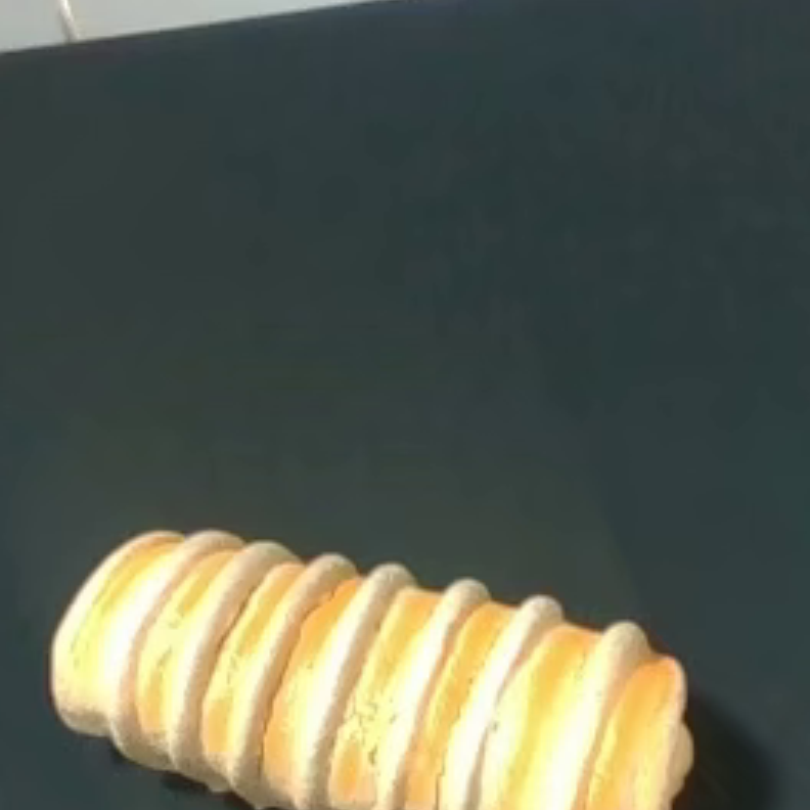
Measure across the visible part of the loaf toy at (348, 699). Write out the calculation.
True size ≈ 14.6 cm
Edge pixels: (56, 629), (682, 779)
Size in pixels = sqrt((682 - 56)^2 + (779 - 629)^2) = 644 px
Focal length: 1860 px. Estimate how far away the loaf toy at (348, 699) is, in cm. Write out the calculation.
Depth = focal length * true size / size in pixels = 1860 * 14.6 / 644 = 42.2 cm
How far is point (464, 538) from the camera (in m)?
0.481
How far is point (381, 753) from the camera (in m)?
0.392
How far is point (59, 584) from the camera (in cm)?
47.8
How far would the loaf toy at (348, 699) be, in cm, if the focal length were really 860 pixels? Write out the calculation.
Depth = focal length * true size / size in pixels = 860 * 14.6 / 644 = 19.5 cm
